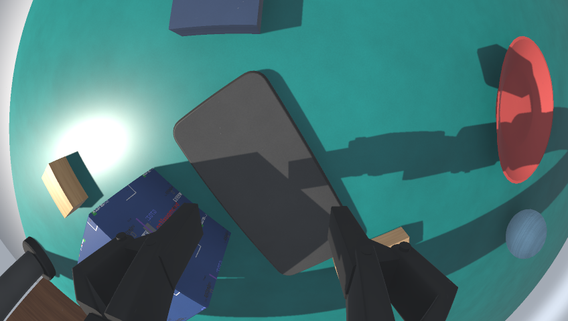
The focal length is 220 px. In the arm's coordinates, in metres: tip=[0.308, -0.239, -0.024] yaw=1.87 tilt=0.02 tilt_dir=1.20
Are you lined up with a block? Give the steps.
Block: pixel (216, 17)
Where the gripper would land: (267, 187)
Error right in the image ≈ -0.028 m
Error up in the image ≈ 0.108 m
Image right, in the arm's axes = (cos(yaw), sin(yaw)) = (cos(1.87), sin(1.87)) = (-0.295, 0.956)
Image up, in the arm's axes = (-sin(yaw), cos(yaw)) = (-0.956, -0.295)
Move = error right × image right + error up × image up = -0.028 × (-0.295, 0.956) + 0.108 × (-0.956, -0.295) = (-0.095, -0.059) m
New position = tip + move = (0.308, -0.239) + (-0.095, -0.059) = (0.213, -0.298) m
Distance to move = √((-0.095)² + (-0.059)²) = 0.112 m
Lined up (within 0.02 m)? 0.112 ≥ 0.02, so no
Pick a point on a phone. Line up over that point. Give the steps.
Phone: pixel (261, 171)
Where the gripper would land: (267, 187)
Error right in the image ≈ -0.004 m
Error up in the image ≈ 0.012 m
Image right, in the arm's axes = (cos(yaw), sin(yaw)) = (cos(1.87), sin(1.87)) = (-0.295, 0.956)
Image up, in the arm's axes = (-sin(yaw), cos(yaw)) = (-0.956, -0.295)
Move = error right × image right + error up × image up = -0.004 × (-0.295, 0.956) + 0.012 × (-0.956, -0.295) = (-0.010, -0.007) m
New position = tip + move = (0.308, -0.239) + (-0.010, -0.007) = (0.298, -0.246) m
Distance to move = √((-0.010)² + (-0.007)²) = 0.012 m
Lined up before moving (within 0.02 m)? 0.012 < 0.02, so yes
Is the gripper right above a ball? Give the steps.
Ball: pixel (518, 231)
Where the gripper would land: (267, 187)
Error right in the image ≈ 0.298 m
Error up in the image ≈ -0.065 m
Image right, in the arm's axes = (cos(yaw), sin(yaw)) = (cos(1.87), sin(1.87)) = (-0.295, 0.956)
Image up, in the arm's axes = (-sin(yaw), cos(yaw)) = (-0.956, -0.295)
Move = error right × image right + error up × image up = 0.298 × (-0.295, 0.956) + (-0.065) × (-0.956, -0.295) = (-0.026, 0.304) m
New position = tip + move = (0.308, -0.239) + (-0.026, 0.304) = (0.282, 0.065) m
Distance to move = √((-0.026)² + 0.304²) = 0.305 m
Lined up (within 0.02 m)? 0.305 ≥ 0.02, so no
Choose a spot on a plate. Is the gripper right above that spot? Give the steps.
Plate: pixel (518, 110)
Where the gripper would land: (267, 187)
Error right in the image ≈ 0.258 m
Error up in the image ≈ 0.073 m
Image right, in the arm's axes = (cos(yaw), sin(yaw)) = (cos(1.87), sin(1.87)) = (-0.295, 0.956)
Image up, in the arm's axes = (-sin(yaw), cos(yaw)) = (-0.956, -0.295)
Move = error right × image right + error up × image up = 0.258 × (-0.295, 0.956) + 0.073 × (-0.956, -0.295) = (-0.146, 0.225) m
New position = tip + move = (0.308, -0.239) + (-0.146, 0.225) = (0.162, -0.014) m
Distance to move = √((-0.146)² + 0.225²) = 0.268 m
Lined up (within 0.02 m)? 0.268 ≥ 0.02, so no
